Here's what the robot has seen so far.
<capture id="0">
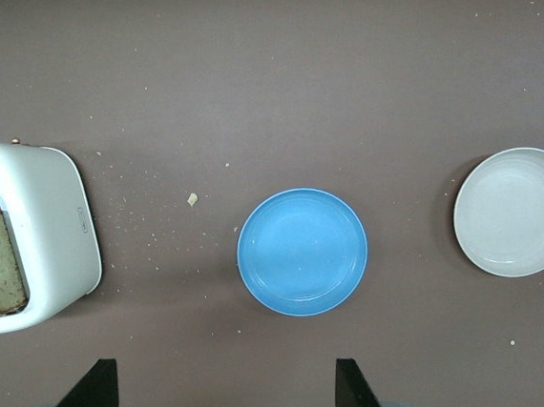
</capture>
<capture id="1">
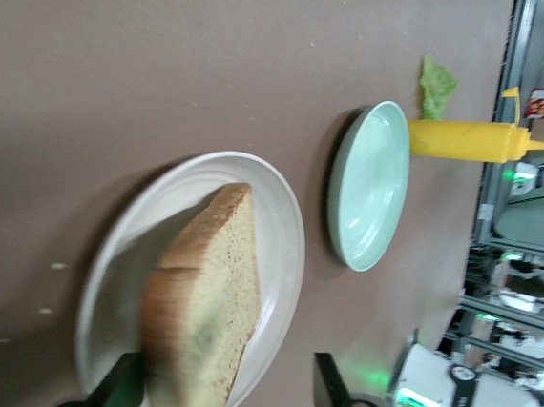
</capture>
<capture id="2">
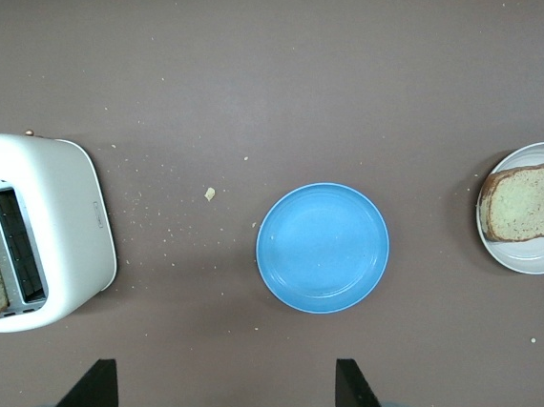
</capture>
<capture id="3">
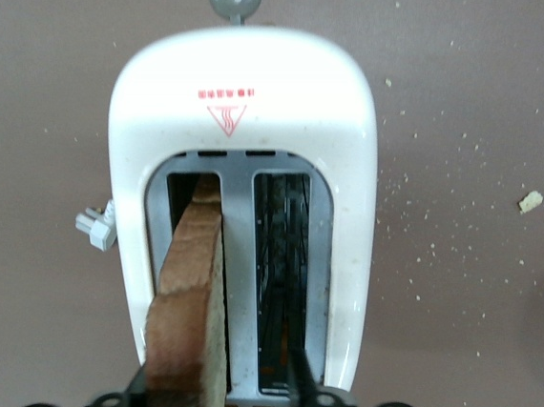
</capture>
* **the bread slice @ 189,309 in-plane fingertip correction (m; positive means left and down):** [0.01, -0.04]
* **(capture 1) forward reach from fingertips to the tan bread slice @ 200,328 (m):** 0.02
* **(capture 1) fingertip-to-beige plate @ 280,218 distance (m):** 0.16
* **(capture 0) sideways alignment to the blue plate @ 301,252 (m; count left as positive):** -0.09
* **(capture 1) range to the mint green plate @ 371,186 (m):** 0.47
